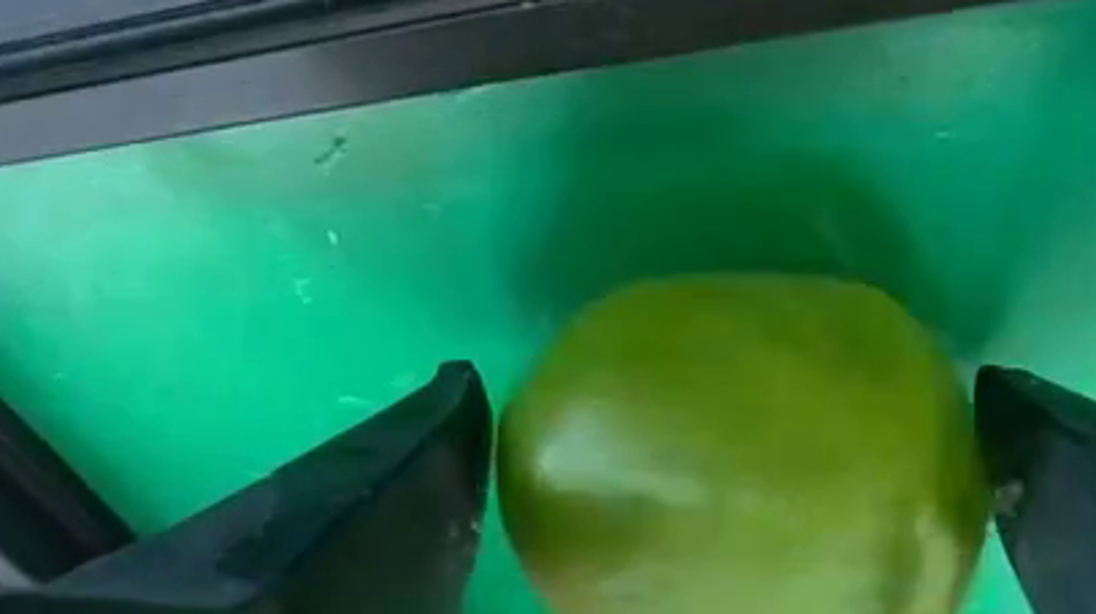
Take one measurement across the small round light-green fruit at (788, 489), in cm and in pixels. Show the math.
Real span ≈ 5.4 cm
Edge pixels: (499, 489), (989, 489)
Apparent span = 989 - 499 = 490 px
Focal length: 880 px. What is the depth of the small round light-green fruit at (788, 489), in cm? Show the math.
Distance from the camera = focal length · real span / apparent span = 880 · 5.4 / 490 = 9.7 cm
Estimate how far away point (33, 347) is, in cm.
12.9
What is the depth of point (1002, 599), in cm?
13.8
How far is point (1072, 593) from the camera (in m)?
0.085
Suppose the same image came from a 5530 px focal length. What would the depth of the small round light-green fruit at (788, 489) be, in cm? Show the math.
Distance from the camera = focal length · real span / apparent span = 5530 · 5.4 / 490 = 60.9 cm
